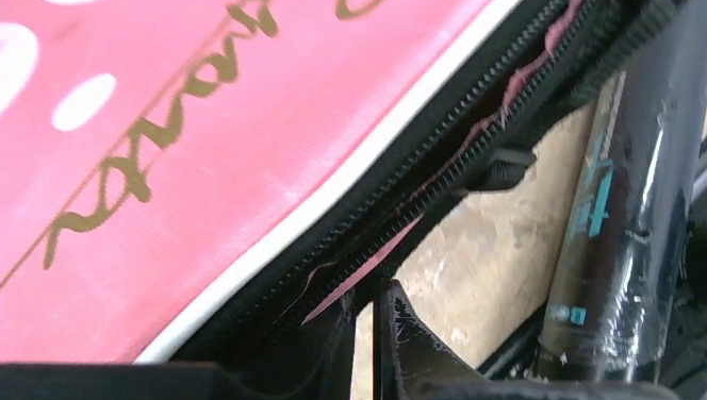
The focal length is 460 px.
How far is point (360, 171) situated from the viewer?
8.4 cm

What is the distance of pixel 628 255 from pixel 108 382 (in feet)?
0.881

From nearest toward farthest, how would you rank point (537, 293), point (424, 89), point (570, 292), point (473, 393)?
point (473, 393) < point (424, 89) < point (570, 292) < point (537, 293)

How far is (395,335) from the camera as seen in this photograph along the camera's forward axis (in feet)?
0.320

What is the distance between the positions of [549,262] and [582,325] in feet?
0.210

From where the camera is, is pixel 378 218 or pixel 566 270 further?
pixel 566 270

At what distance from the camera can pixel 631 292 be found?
23.3cm

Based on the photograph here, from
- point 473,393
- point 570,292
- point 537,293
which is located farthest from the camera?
point 537,293

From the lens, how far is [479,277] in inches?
10.82

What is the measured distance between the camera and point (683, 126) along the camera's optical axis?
0.263m

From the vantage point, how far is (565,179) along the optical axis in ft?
1.002

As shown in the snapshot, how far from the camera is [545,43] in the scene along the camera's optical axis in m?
0.087

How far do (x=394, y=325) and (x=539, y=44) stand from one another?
6.7 centimetres

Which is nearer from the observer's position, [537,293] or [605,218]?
[605,218]

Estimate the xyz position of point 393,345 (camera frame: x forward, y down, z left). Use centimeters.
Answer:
(9.2, 3.0, -0.8)

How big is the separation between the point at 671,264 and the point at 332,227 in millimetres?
247

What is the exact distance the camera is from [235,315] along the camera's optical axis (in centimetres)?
8.9

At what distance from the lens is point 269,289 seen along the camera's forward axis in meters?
0.089

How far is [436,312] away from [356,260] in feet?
0.590

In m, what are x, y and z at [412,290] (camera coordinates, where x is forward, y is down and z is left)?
(0.260, 0.052, -0.034)

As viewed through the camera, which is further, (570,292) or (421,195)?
(570,292)

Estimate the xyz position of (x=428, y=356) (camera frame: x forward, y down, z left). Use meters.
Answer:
(0.086, 0.030, -0.014)

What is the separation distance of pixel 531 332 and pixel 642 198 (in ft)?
0.348
